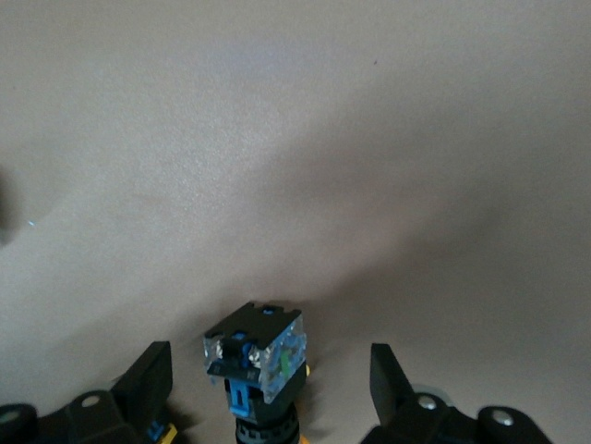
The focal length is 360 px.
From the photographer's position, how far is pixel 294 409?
0.528 feet

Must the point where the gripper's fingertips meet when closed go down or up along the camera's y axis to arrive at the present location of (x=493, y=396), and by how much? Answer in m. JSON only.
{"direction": "down", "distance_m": 0.024}

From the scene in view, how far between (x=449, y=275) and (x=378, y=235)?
38 mm

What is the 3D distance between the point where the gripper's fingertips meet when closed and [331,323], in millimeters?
30

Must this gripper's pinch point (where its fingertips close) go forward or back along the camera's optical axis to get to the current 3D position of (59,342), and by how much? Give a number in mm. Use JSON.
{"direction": "forward", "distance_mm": 19}

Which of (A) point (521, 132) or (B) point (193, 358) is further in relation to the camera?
(B) point (193, 358)

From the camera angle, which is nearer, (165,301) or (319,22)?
(319,22)

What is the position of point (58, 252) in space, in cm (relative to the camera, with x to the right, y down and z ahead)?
(-11.9, 1.4, 17.6)

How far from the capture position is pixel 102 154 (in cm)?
16.7

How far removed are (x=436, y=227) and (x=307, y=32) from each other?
10.3 centimetres

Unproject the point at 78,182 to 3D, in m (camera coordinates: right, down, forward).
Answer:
(-0.105, -0.019, 0.170)

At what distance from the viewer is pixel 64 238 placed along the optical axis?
174 millimetres

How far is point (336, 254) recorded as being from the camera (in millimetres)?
167

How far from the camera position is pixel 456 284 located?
0.543 feet

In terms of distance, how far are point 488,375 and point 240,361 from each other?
0.120 meters

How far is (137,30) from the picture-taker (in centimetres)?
15.7

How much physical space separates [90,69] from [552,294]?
23.6 centimetres

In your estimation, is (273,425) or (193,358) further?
(193,358)

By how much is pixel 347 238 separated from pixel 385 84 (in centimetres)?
6.9

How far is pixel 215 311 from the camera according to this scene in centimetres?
17.5

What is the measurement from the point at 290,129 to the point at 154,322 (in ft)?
0.379

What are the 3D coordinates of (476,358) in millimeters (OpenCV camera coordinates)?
(85, 65, 170)

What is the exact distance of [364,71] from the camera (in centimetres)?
15.4

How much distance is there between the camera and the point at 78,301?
179 millimetres

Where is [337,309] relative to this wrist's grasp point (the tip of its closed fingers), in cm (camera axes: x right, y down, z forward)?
(3.0, -1.9, 0.7)
